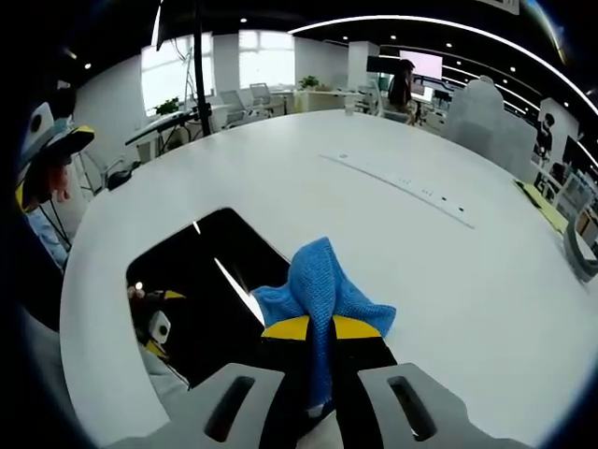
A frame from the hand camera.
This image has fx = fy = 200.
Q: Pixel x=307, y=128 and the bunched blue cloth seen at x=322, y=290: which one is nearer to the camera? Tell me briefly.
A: The bunched blue cloth seen at x=322, y=290 is nearer the lens.
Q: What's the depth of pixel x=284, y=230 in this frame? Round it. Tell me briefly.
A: Somewhere near 21 centimetres.
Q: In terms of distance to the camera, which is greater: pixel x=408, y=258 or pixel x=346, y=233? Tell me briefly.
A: Pixel x=346, y=233 lies farther out.
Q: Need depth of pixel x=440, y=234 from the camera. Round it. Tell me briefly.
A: Pixel x=440, y=234 sits about 20 centimetres away.
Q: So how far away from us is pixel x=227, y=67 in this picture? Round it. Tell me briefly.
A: Somewhere near 300 centimetres.
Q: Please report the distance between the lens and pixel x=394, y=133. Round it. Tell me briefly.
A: Depth: 55 centimetres.
